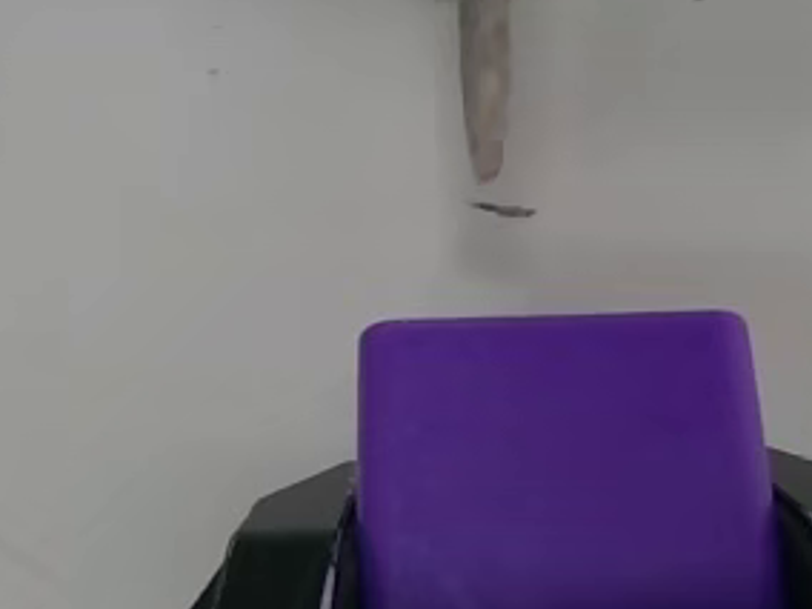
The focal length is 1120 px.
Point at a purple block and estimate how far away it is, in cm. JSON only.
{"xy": [564, 478], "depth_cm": 7.6}
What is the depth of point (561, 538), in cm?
7.4
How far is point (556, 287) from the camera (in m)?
0.11
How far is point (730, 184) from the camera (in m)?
0.11
